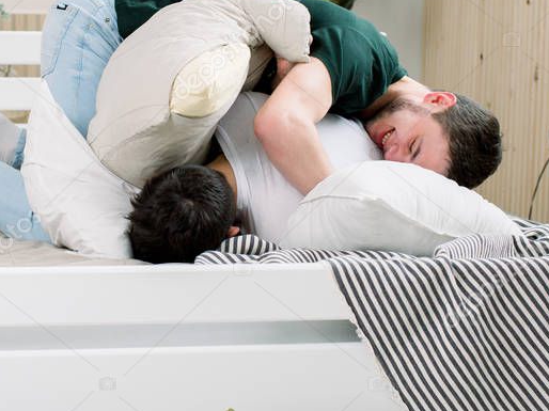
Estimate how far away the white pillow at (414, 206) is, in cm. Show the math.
Edges: (289, 220), (521, 232)
Real size ≈ 31.8 cm
Size in the image = √((521 - 289)² + (232 - 220)²) = 232 px
Focal length ≈ 1160 px
Distance from the camera = focal length × real size / size in the image = 1160 × 31.8 / 232 = 159.0 cm
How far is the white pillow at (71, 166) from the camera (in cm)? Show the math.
Edges: (26, 132), (131, 255)
Real size ≈ 23.5 cm
Size in the image = √((131 - 26)² + (255 - 132)²) = 162 px
Distance from the camera = focal length × real size / size in the image = 1160 × 23.5 / 162 = 168.3 cm
